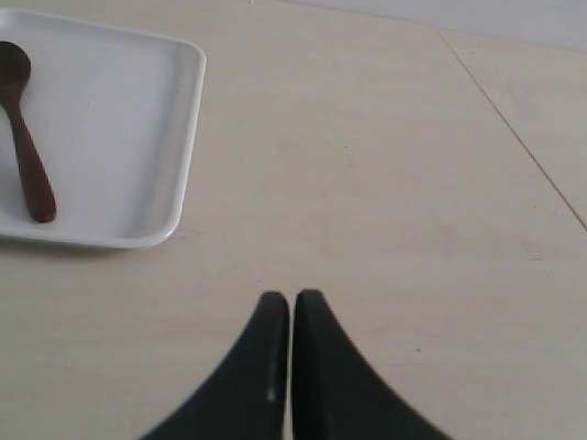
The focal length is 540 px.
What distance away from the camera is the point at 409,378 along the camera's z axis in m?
0.309

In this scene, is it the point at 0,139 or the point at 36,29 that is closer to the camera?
the point at 0,139

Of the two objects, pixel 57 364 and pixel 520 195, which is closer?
pixel 57 364

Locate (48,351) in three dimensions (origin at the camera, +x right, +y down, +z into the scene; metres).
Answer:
(-0.119, 0.064, 0.272)

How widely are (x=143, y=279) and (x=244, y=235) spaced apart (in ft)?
0.237

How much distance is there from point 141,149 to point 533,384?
0.298 meters

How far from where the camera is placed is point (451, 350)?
32.9 centimetres

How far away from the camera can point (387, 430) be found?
2.77 inches

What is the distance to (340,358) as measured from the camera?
89 mm

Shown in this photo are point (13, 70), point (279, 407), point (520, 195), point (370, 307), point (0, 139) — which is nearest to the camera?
point (279, 407)

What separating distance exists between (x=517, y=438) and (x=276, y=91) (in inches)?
13.09

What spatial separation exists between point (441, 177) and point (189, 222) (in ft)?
0.723

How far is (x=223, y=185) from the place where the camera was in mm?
386

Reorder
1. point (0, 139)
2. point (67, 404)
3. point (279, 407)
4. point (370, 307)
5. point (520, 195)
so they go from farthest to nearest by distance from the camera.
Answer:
point (520, 195) > point (0, 139) > point (370, 307) > point (67, 404) > point (279, 407)

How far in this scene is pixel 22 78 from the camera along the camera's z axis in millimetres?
395

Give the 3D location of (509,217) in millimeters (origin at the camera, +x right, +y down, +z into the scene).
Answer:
(174, -2, 437)

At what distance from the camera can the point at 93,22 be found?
505 mm

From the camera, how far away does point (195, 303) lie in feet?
1.022

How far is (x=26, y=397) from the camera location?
25.5cm

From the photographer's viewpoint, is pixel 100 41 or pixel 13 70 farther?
pixel 100 41

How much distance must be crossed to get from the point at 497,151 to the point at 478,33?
0.282 m

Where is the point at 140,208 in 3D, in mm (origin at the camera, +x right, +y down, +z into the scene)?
(-99, -8, 352)
